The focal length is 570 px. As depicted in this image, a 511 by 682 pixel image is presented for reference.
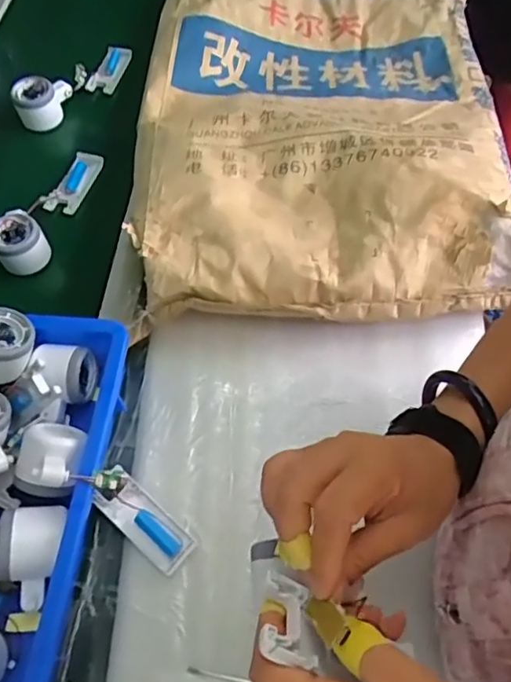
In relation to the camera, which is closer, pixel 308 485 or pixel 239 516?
pixel 308 485

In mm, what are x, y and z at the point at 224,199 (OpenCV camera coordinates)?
(-35, -158, 631)

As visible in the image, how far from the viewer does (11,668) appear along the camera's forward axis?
49.0 centimetres

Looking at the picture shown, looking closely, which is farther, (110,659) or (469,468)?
(110,659)

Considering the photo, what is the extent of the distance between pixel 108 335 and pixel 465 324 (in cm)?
38.9

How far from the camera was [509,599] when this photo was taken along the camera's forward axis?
292 millimetres

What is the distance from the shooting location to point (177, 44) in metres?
0.800

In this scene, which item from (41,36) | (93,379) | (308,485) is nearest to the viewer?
(308,485)

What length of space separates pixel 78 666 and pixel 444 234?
0.542 meters

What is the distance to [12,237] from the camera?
679 millimetres

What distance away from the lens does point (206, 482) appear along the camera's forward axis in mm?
555

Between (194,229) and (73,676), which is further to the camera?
(194,229)

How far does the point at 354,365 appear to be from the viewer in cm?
61.8

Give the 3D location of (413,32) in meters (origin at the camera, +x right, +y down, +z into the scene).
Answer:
(0.264, -0.517, 0.920)

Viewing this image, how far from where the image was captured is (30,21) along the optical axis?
116.9 centimetres

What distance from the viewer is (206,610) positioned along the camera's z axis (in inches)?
20.27

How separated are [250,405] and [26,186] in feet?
1.729

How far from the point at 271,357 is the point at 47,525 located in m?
0.261

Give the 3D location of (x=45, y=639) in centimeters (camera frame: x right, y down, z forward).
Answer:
(-16.6, 23.7, 46.9)

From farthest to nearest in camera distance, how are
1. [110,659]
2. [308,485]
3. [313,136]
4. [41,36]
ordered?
[41,36] → [313,136] → [110,659] → [308,485]

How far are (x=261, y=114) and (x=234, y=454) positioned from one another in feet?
1.416

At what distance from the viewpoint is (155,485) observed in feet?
1.845

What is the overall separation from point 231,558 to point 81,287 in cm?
42.9
